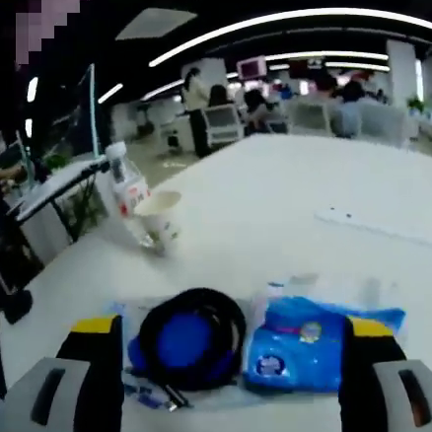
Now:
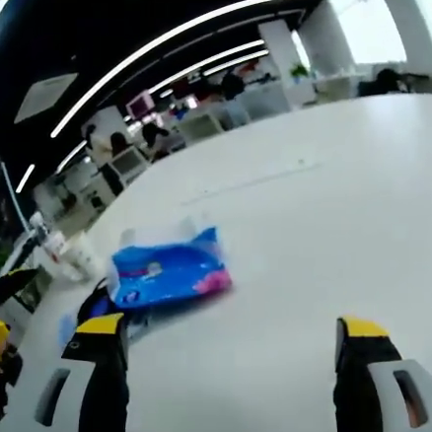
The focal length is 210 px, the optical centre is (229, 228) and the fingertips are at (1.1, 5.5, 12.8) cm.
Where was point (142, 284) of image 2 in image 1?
[288, 349]
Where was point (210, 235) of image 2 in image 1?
[395, 316]
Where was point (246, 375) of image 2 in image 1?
out of view
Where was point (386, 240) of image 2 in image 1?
out of view
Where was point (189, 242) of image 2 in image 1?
[366, 313]
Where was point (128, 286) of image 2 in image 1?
[267, 344]
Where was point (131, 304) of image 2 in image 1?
[269, 379]
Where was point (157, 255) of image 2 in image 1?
[323, 316]
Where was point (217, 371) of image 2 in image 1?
out of view
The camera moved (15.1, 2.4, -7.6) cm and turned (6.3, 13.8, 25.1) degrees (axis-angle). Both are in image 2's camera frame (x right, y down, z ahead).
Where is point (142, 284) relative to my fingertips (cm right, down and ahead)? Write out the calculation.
Match in image 1: (288, 349)
Lens distortion: too large to triangulate
Depth by eye ≈ 21.2 cm
Right of the camera ≈ -9.6 cm
Down from the camera ≈ 6.2 cm
From the fingertips = (right, down, depth) - fingertips = (-9.6, 6.2, 21.2) - (1.1, 5.5, 12.8) = (-10.7, 0.7, 8.4) cm
Between the fingers? no
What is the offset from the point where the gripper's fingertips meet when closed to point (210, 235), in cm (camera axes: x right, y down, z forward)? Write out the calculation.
Match in image 1: (395, 316)
Lens distortion: too large to triangulate
Depth by eye ≈ 22.7 cm
Right of the camera = (x - centre x) · depth / focal length = (210 - 229) · 22.7 / 210 = -2.1 cm
Down from the camera = (y - centre y) · depth / focal length = (235 - 228) · 22.7 / 210 = 0.8 cm
From the fingertips = (right, down, depth) - fingertips = (-2.1, 0.8, 22.7) - (1.1, 5.5, 12.8) = (-3.2, -4.7, 9.9) cm
Between the fingers? no
